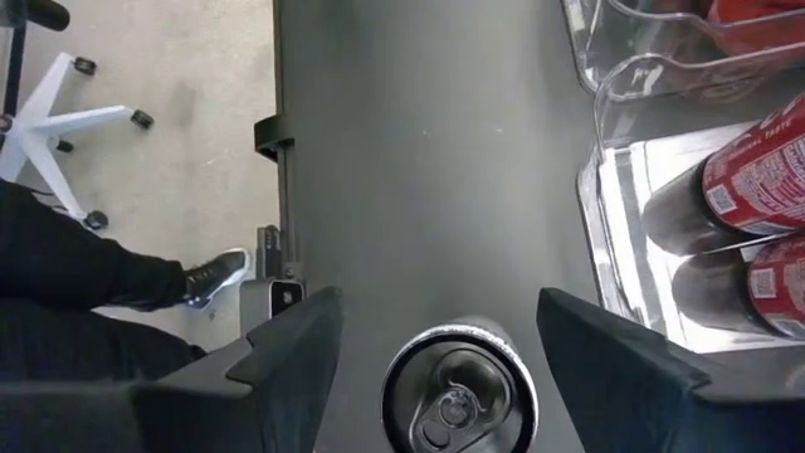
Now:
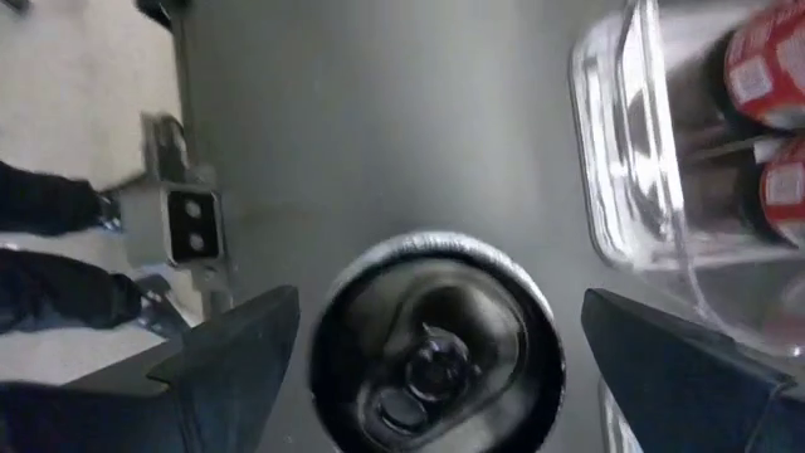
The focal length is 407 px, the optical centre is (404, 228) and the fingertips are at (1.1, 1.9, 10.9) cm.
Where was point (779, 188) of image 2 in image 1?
[760, 285]
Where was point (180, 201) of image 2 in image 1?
[279, 292]
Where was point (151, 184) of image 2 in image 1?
[261, 278]
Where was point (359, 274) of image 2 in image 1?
[410, 348]
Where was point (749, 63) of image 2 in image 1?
[717, 187]
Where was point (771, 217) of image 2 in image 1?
[761, 310]
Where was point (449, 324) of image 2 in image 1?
[464, 381]
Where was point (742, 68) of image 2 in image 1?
[713, 190]
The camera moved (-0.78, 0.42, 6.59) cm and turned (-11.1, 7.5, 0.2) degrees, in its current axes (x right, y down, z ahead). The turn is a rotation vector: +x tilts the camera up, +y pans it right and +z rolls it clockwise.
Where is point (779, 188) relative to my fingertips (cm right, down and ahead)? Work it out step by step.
In image 1: (760, 285)
Lens distortion: small
Corrected for the turn = (760, 285) rotated by (11.1, -7.5, -0.2) degrees = (673, 203)
Parallax in x = 673 - 779 = -106 px
Pixels from centre = 673 - 404 = 269 px
Depth = (focal length * move right - pixels from centre * move ahead) / parallax = (407 * (-0.78) - 269 * 6.59) / (-106) = (-317.46 - 1772.71) / (-106) = -2090.17 / (-106) = 19.7 cm
Right of the camera ≈ 18.4 cm
Down from the camera ≈ -2.0 cm
From the fingertips = (right, down, depth) - fingertips = (18.4, -2.0, 19.7) - (1.1, 1.9, 10.9) = (17.3, -3.9, 8.8) cm
Between the fingers? no
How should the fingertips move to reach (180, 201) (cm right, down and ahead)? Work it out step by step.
In image 1: (279, 292)
Lens distortion: small
Corrected for the turn = (279, 292) rotated by (11.1, -7.5, -0.2) degrees = (220, 214)
Parallax in x = 220 - 180 = 40 px
Pixels from centre = 220 - 404 = -184 px
Depth = (focal length * move right - pixels from centre * move ahead) / parallax = (407 * (-0.78) - (-184) * 6.59) / 40 = (-317.46 - (-1212.56)) / 40 = 895.1 / 40 = 22.4 cm
Right of the camera = (x - centre x) * depth / focal length = (180 - 404) * 22.4 / 407 = -12.3 cm
Down from the camera = (y - centre y) * depth / focal length = (201 - 228) * 22.4 / 407 = -1.5 cm
From the fingertips = (right, down, depth) - fingertips = (-12.3, -1.5, 22.4) - (1.1, 1.9, 10.9) = (-13.4, -3.4, 11.5) cm
Between the fingers? no
